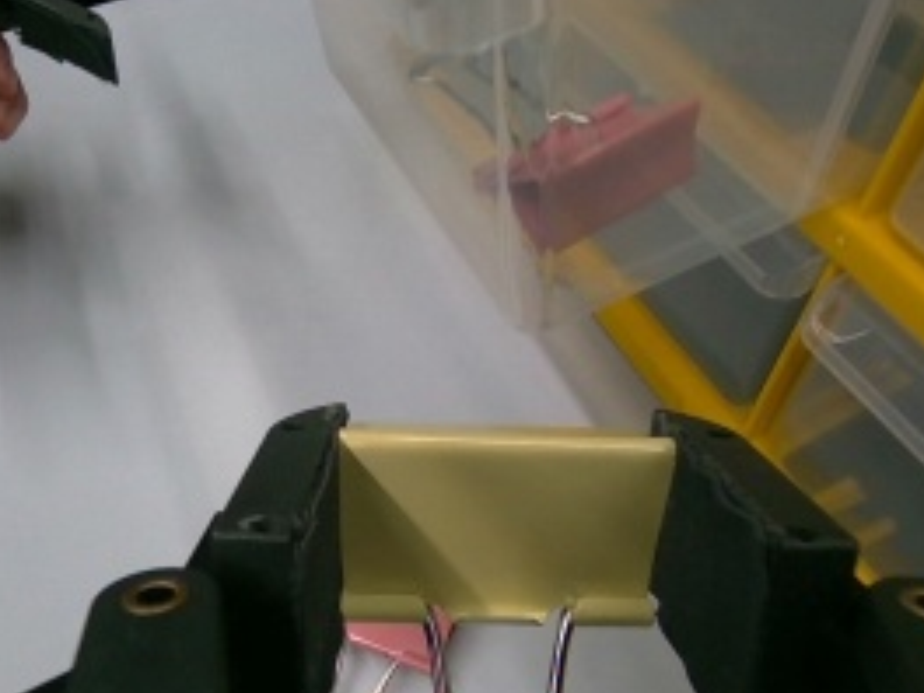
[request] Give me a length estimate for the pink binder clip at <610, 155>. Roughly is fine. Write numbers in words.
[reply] Thirty-three millimetres.
